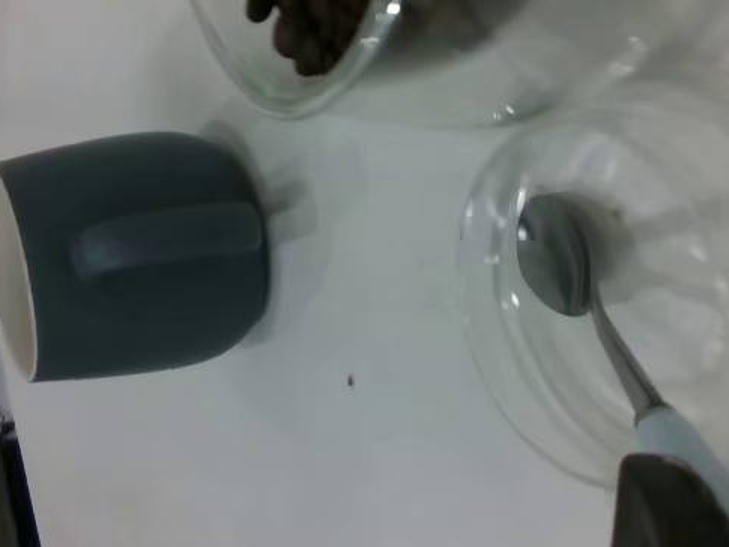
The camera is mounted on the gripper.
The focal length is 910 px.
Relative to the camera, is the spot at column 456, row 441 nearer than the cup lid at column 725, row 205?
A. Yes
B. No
B
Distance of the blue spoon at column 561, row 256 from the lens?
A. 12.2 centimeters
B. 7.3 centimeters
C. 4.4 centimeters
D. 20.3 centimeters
D
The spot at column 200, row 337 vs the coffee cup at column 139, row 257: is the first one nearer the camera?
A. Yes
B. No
B
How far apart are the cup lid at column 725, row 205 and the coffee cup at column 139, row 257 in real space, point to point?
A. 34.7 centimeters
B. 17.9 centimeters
B
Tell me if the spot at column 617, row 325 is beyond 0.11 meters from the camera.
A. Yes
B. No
A
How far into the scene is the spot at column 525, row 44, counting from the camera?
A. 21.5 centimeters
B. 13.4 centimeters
A
